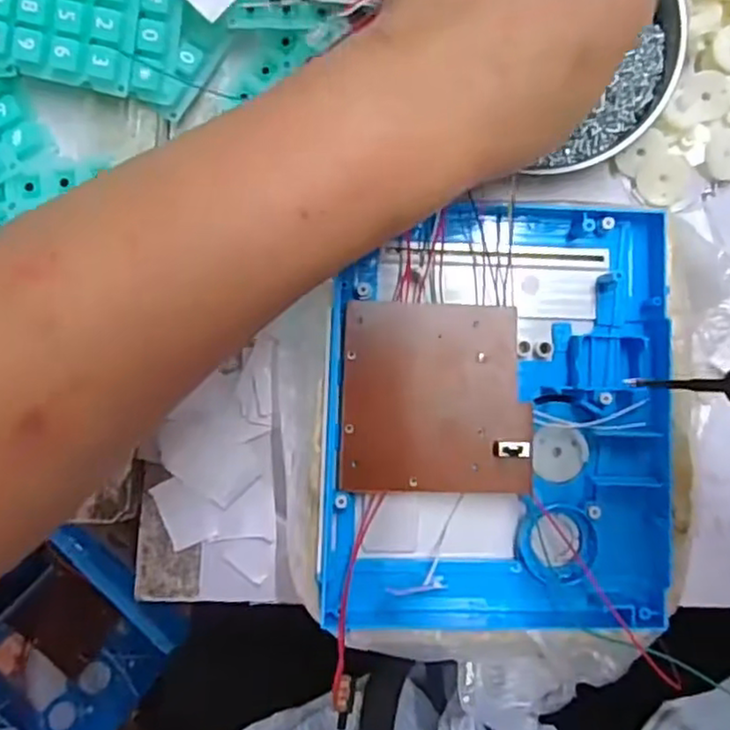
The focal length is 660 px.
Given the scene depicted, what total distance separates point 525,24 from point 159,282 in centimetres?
12.6

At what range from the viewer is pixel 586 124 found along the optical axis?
28.5cm

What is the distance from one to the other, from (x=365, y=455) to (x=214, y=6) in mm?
187

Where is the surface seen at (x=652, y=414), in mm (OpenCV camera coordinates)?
(116, 19, 264)

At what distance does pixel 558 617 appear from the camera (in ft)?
0.89

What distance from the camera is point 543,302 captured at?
26.8 cm

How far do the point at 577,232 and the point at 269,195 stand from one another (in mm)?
150

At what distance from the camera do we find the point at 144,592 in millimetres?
296

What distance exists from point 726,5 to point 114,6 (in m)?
0.27

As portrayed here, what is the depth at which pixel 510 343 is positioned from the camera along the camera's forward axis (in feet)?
0.85

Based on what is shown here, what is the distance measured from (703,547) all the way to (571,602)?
8.5 cm

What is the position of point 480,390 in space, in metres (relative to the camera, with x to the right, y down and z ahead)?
(0.046, 0.009, 0.259)

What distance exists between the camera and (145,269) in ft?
0.53

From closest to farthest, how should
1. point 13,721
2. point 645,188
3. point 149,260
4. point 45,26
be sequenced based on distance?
1. point 149,260
2. point 45,26
3. point 645,188
4. point 13,721

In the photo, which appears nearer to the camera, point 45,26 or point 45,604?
point 45,26

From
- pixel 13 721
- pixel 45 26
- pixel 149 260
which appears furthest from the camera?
pixel 13 721

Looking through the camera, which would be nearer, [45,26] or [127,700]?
[45,26]

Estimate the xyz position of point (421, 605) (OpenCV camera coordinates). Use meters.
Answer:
(0.023, 0.092, 0.268)

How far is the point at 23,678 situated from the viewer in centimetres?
57.6

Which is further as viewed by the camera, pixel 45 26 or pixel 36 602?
pixel 36 602

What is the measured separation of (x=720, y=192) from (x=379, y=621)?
9.68 inches

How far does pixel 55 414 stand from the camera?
0.17 meters

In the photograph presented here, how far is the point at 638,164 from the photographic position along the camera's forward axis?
0.29 meters
